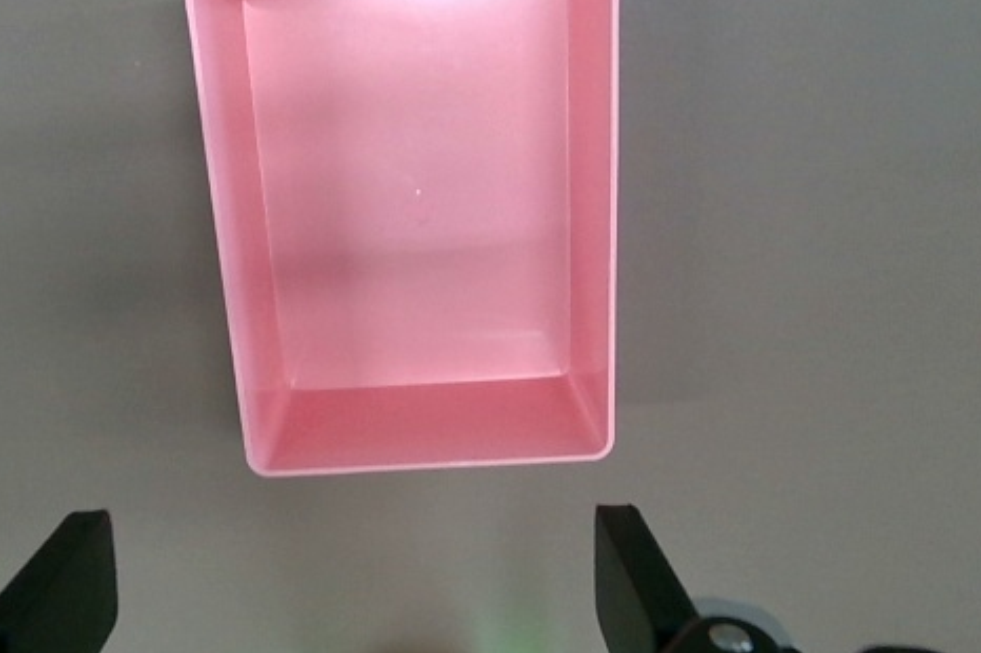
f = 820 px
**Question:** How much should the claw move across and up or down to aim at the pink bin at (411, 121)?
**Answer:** right: 0.017 metres; up: 0.084 metres

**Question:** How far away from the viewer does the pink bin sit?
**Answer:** approx. 0.569 metres

